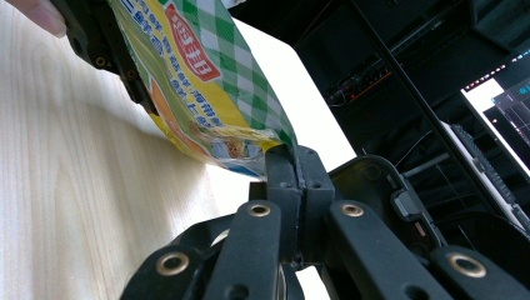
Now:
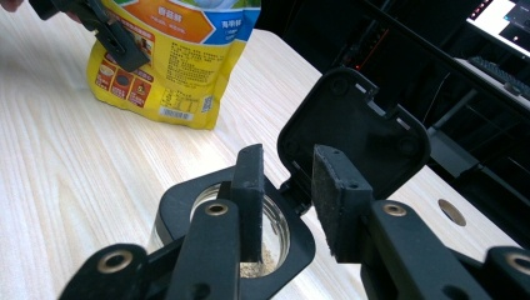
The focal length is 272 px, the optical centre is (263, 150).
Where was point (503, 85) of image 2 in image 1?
[473, 159]
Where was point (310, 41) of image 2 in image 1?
[318, 59]
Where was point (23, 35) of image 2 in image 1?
out of view
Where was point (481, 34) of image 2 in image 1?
[468, 106]
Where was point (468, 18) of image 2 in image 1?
[462, 88]
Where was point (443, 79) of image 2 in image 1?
[424, 134]
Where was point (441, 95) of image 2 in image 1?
[418, 148]
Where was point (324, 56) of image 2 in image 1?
[326, 76]
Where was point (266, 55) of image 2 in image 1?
[282, 71]
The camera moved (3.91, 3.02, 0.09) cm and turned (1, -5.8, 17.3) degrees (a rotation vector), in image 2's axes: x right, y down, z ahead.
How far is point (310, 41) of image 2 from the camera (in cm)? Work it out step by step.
Same point in image 1: (318, 59)
Lens distortion: small
Without the rotation = (318, 59) rotated by (-1, 5.8, -17.3) degrees = (317, 46)
Disparity in x = 317 - 310 = 7 px, too small to triangulate
Depth by eye: about 162.4 cm
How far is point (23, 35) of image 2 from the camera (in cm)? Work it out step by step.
Same point in image 1: out of view, so can't triangulate
Depth by eye: about 29.5 cm
